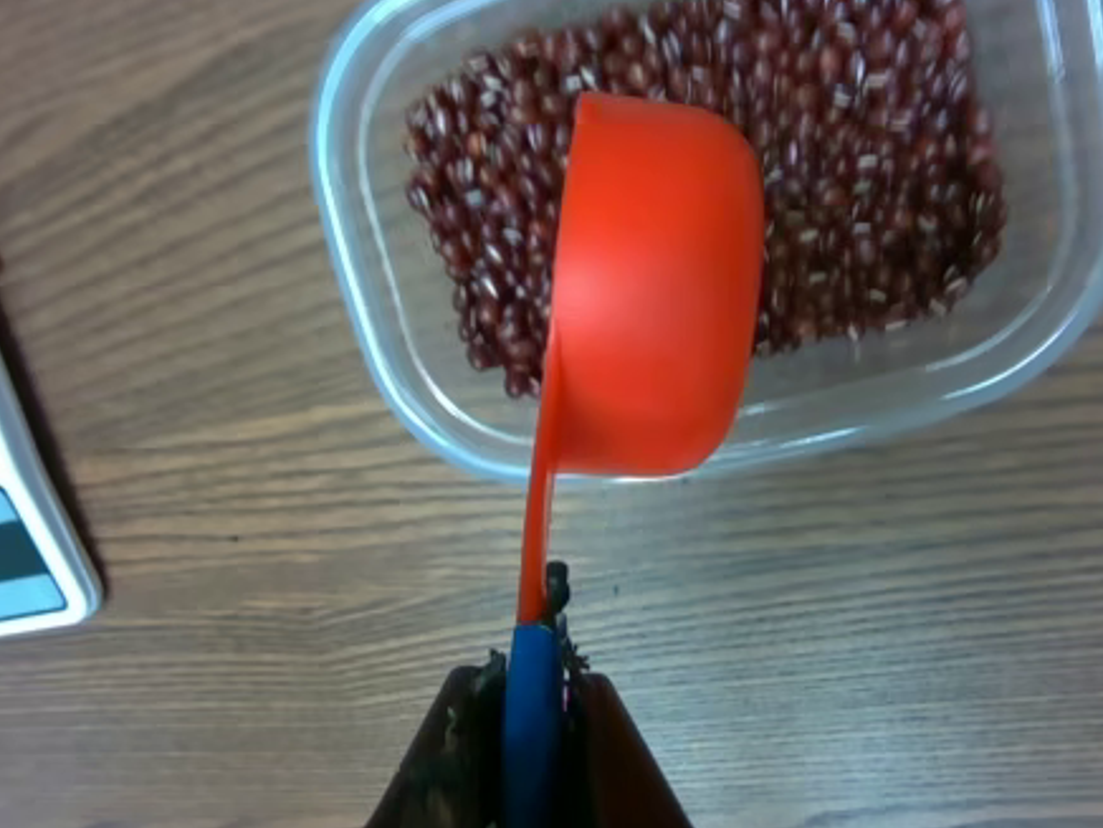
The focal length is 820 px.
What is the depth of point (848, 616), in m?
0.252
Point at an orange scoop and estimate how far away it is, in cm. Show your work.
Pixel: (659, 236)
Edge pixels: (546, 356), (745, 379)
Span in the image = sqrt((745 - 546)^2 + (379 - 356)^2) = 200 px
True span ≈ 3.0 cm
Depth = focal length * true span / span in the image = 820 * 3.0 / 200 = 12.3 cm
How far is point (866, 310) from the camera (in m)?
0.200
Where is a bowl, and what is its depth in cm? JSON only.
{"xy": [1058, 150], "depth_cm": 15.7}
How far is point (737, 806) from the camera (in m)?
0.278
